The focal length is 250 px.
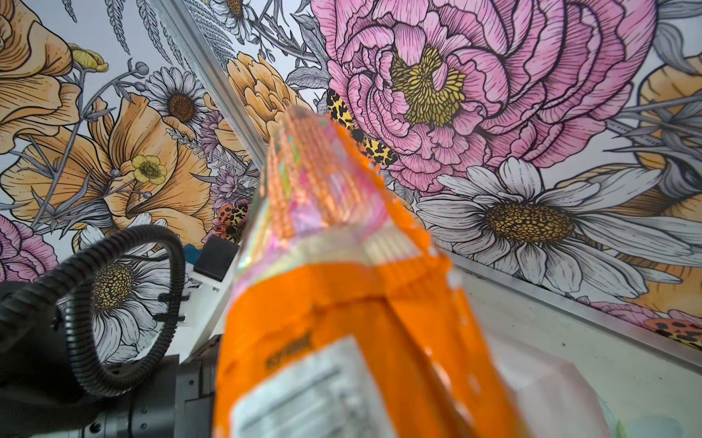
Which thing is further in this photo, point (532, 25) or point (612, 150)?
point (612, 150)

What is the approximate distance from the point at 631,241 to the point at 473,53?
0.893 feet

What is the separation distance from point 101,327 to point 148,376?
56.7cm

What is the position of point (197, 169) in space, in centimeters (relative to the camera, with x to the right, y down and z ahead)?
(-35.6, -14.3, 59.8)

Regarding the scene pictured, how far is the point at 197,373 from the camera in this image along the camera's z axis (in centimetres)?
15.4

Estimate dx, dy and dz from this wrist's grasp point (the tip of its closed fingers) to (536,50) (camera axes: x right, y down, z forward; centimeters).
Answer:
(17.4, -20.3, 12.6)

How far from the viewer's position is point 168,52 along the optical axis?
487 millimetres

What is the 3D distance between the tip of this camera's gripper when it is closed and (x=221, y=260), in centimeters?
14.7

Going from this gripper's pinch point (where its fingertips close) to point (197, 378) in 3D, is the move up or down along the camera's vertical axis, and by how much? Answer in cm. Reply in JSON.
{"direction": "down", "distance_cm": 3.5}

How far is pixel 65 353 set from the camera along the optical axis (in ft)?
0.445

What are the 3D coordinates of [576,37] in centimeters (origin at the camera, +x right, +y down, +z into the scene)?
(18.9, -14.9, 20.1)

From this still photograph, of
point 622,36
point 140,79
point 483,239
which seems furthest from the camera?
point 140,79

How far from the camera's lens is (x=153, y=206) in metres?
0.550

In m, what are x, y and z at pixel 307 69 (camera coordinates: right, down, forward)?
(-0.059, -0.246, 0.396)

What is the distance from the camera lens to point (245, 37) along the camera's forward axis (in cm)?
42.9

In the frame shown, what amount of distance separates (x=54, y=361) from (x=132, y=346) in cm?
63.7

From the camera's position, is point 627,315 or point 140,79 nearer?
point 627,315

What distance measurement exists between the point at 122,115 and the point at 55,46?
0.353ft

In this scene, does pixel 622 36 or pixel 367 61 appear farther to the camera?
pixel 367 61

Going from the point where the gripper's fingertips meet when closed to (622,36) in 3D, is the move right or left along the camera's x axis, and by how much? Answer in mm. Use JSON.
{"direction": "right", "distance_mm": 212}

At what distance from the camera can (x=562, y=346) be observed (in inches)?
14.26

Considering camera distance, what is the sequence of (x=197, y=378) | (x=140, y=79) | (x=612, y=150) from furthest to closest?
(x=140, y=79) → (x=612, y=150) → (x=197, y=378)

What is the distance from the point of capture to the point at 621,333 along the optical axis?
1.195 ft

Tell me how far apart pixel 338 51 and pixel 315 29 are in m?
0.041

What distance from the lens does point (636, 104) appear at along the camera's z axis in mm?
207

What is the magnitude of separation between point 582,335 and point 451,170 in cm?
30.1

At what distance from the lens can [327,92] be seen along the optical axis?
15.99 inches
